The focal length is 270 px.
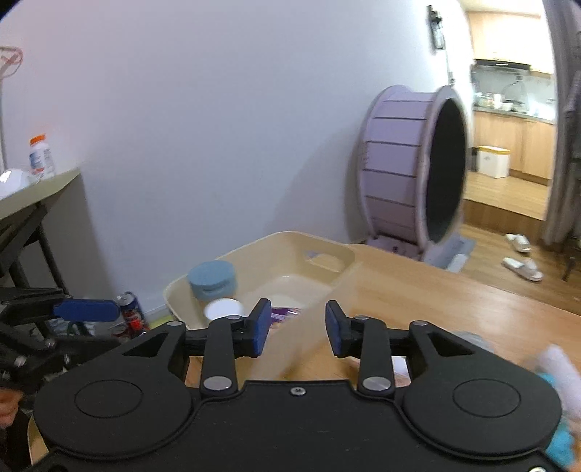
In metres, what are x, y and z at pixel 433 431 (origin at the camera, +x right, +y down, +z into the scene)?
(0.026, 0.036, 0.037)

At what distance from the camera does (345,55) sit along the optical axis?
0.975 m

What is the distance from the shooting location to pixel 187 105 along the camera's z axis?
660mm

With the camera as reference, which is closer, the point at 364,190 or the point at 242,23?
the point at 242,23

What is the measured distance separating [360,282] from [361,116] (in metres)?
1.041

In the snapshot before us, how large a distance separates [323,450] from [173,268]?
0.843 metres

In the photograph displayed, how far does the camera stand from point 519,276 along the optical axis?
1.075 metres

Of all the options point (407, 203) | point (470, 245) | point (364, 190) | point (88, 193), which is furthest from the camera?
point (470, 245)

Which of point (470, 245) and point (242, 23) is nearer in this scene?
point (242, 23)

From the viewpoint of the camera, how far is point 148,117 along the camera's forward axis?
59.8 centimetres

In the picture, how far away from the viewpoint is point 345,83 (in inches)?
40.51

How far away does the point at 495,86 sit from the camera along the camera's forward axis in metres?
2.344

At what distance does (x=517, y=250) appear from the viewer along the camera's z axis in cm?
129.2

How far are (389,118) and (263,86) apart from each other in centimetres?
50.4

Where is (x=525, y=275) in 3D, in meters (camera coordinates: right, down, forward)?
(1.190, 0.175, 1.031)

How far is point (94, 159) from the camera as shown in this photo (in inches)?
21.03

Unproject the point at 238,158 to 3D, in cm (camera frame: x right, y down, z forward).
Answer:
(-18.7, -26.5, 82.6)

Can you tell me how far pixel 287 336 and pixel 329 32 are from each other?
3.845ft

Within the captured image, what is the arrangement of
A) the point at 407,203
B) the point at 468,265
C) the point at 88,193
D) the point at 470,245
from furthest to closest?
the point at 470,245 > the point at 468,265 > the point at 407,203 > the point at 88,193

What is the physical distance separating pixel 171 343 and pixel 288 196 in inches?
37.61

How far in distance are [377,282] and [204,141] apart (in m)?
0.639

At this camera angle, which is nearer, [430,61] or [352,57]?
[352,57]

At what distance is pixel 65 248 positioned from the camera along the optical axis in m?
0.532
